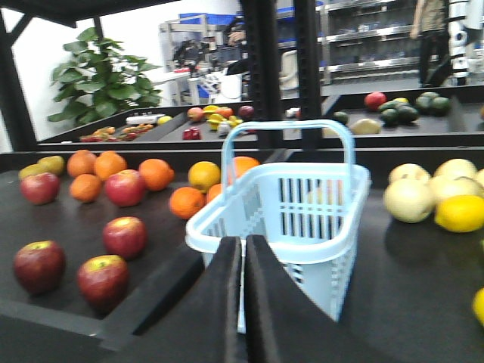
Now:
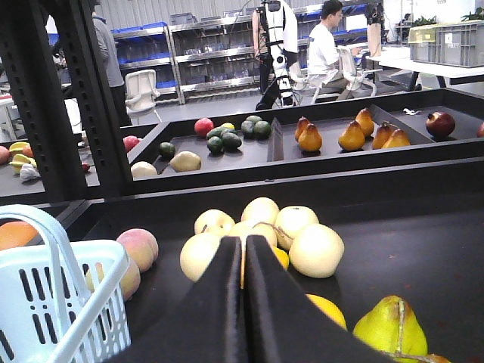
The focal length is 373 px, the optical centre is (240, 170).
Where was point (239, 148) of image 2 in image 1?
[414, 122]
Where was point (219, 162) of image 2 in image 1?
[396, 132]
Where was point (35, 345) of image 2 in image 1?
[279, 235]
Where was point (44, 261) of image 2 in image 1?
[298, 174]
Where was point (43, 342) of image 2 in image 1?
[285, 233]
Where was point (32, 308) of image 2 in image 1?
[282, 207]
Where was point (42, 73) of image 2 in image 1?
[268, 43]
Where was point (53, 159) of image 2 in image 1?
[266, 113]
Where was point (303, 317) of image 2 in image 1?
on the gripper
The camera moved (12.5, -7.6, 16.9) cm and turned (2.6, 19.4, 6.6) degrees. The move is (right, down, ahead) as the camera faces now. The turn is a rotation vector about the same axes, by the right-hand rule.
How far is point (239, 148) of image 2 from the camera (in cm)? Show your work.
Match in image 1: (414, 122)
Lens distortion: small
With the camera's turn undone = (414, 122) rotated by (-2.6, -19.4, -6.6) degrees = (271, 132)
Parallax in x = 271 - 239 = 32 px
Pixels from centre = 271 - 240 = 31 px
Depth = (focal length * move right - pixels from centre * move ahead) / parallax = (373 * 12.5 - 31 * 16.9) / 32 = (4662.5 - 523.9) / 32 = 4138.6 / 32 = 129.3 cm
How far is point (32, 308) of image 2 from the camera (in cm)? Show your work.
Match in image 1: (282, 207)
Lens distortion: small
With the camera's turn undone = (282, 207) rotated by (-2.6, -19.4, -6.6) degrees = (159, 227)
Parallax in x = 159 - 32 = 127 px
Pixels from centre = 159 - 240 = -81 px
Depth = (focal length * move right - pixels from centre * move ahead) / parallax = (373 * 12.5 - (-81) * 16.9) / 127 = (4662.5 - (-1368.9)) / 127 = 6031.4 / 127 = 47.5 cm
